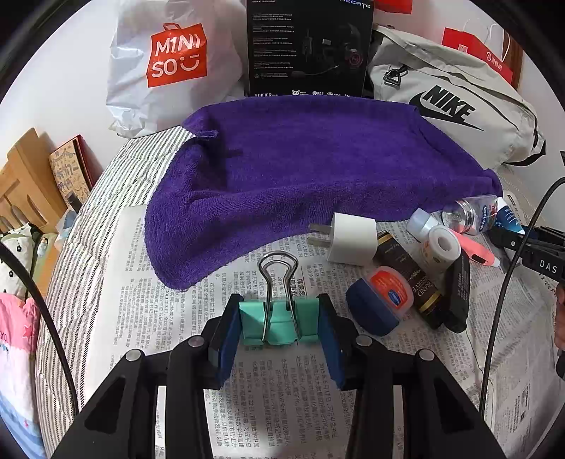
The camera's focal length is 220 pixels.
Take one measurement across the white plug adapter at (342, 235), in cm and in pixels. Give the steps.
Physical size ≈ 3.1 cm
Edges: (339, 263), (346, 214)
Size in pixels = √((346 − 339)² + (263 − 214)²) = 49 px
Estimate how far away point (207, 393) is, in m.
0.092
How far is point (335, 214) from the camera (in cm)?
13.3
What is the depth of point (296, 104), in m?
0.253
